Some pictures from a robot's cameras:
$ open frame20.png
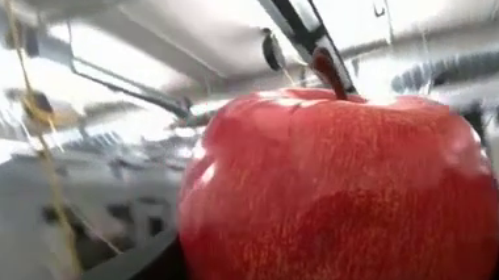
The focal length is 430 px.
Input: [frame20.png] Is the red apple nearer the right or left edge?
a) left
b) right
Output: b) right
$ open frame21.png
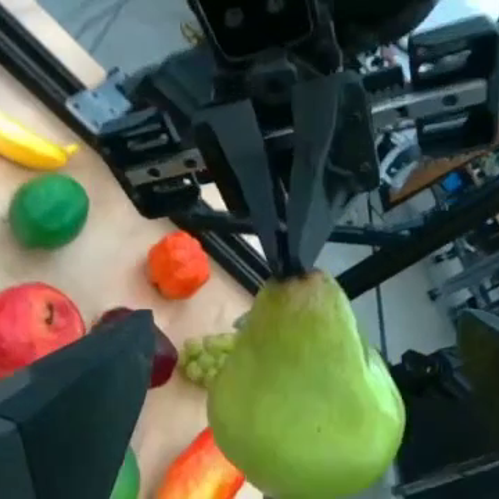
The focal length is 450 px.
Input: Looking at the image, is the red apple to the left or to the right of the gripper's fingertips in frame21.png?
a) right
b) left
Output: b) left
